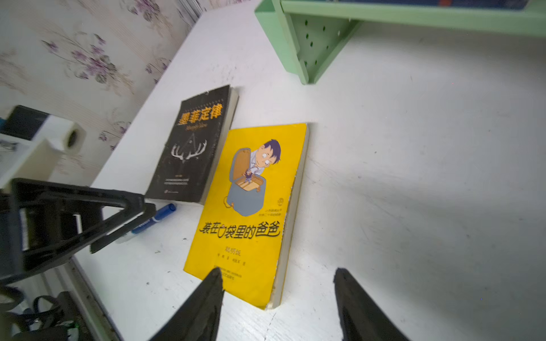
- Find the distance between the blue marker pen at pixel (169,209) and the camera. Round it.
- 0.32 meters
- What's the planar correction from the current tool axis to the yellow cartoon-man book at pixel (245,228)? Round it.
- 0.04 meters left / 0.08 meters down
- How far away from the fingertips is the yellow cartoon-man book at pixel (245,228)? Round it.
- 0.15 meters
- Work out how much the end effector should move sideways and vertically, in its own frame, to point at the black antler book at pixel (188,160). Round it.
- 0.15 meters left / 0.05 meters down
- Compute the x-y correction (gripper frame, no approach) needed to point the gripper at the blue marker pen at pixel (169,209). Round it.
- 0.18 meters left / 0.11 meters down
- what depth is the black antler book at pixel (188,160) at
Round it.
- 0.34 meters
